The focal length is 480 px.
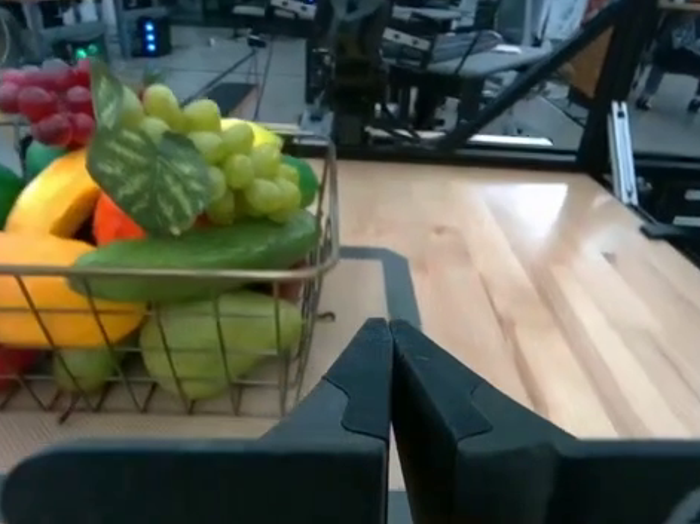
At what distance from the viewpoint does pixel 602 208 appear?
0.604 metres

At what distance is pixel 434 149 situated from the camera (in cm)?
71.6

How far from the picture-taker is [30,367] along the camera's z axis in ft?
0.949

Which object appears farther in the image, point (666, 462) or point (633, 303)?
point (633, 303)

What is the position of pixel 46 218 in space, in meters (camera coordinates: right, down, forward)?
(-0.192, -0.027, 0.299)

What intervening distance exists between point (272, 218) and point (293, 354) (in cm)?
9.7

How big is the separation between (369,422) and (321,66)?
0.682m

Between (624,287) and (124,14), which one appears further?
(124,14)

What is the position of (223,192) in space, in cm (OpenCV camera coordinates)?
(-7.0, -3.9, 26.5)

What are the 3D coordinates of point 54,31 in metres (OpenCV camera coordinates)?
(-2.535, -1.975, 4.045)

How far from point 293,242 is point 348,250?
0.167 metres

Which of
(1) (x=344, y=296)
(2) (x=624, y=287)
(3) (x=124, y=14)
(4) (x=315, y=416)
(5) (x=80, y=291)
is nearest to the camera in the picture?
(4) (x=315, y=416)

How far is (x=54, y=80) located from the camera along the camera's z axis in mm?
306

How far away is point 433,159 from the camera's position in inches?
27.83

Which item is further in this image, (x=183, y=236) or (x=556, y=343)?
(x=556, y=343)

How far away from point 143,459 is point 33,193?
33.0 cm

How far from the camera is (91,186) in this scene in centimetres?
31.2

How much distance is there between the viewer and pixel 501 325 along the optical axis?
1.251 ft

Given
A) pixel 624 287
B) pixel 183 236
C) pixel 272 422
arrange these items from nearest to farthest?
pixel 183 236
pixel 272 422
pixel 624 287

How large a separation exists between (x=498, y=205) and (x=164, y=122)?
44.3 centimetres

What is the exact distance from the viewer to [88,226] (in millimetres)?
319

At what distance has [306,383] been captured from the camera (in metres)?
0.313

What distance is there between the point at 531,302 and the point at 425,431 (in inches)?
14.59
